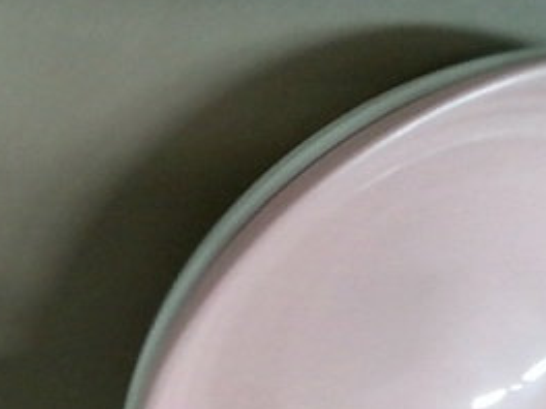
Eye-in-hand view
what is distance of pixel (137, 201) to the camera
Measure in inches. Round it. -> 7 in.
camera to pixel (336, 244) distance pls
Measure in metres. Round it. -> 0.20 m.
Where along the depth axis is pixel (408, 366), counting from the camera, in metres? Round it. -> 0.22 m.
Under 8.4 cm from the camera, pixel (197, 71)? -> No.
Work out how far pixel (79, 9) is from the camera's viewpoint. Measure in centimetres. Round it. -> 17 cm.
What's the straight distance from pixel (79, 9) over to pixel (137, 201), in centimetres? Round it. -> 5 cm.
